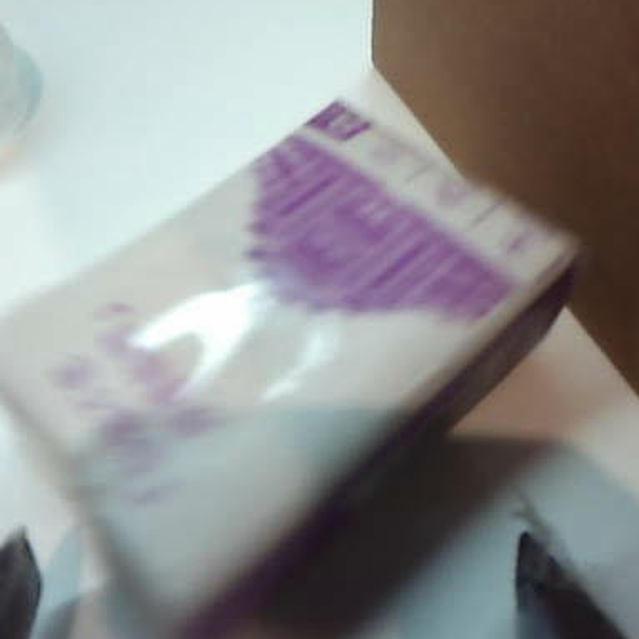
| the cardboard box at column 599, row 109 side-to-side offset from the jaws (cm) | right by 4.7 |
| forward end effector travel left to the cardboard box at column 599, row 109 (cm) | 4.9 |
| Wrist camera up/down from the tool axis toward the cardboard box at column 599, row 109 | up |
